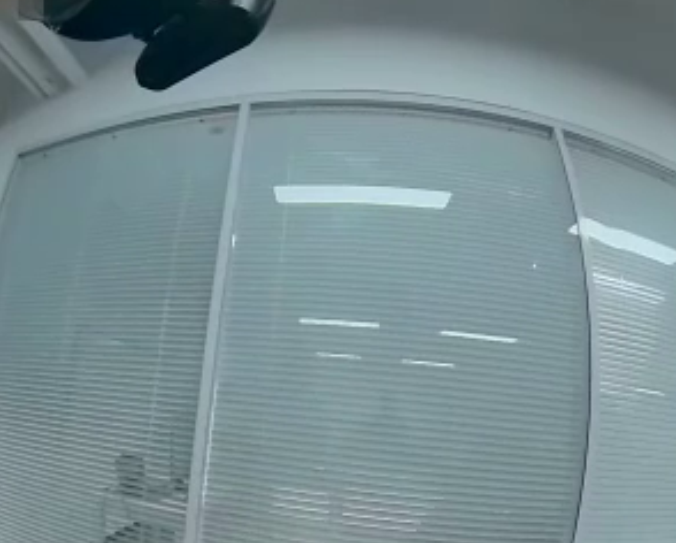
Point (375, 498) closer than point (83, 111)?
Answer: yes
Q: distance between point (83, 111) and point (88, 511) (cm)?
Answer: 179 centimeters
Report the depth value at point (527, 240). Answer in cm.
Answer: 116 centimeters
